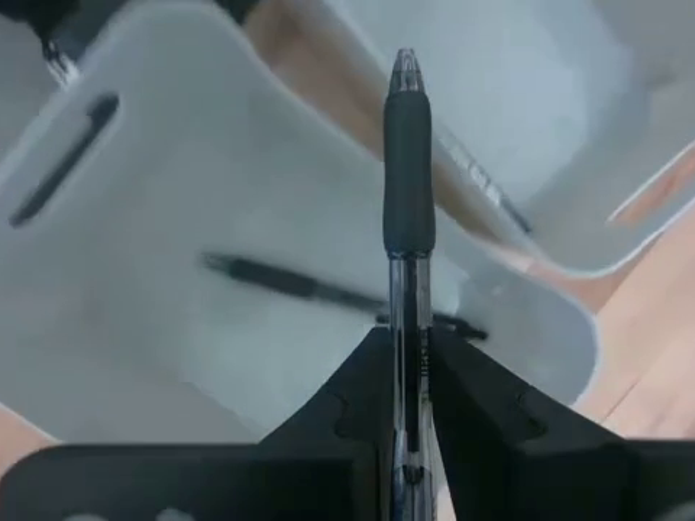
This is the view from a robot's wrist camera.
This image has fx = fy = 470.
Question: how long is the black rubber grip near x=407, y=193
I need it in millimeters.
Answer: Looks like 34 mm.

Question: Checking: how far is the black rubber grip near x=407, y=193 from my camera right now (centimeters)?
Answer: About 9.6 cm from the camera.

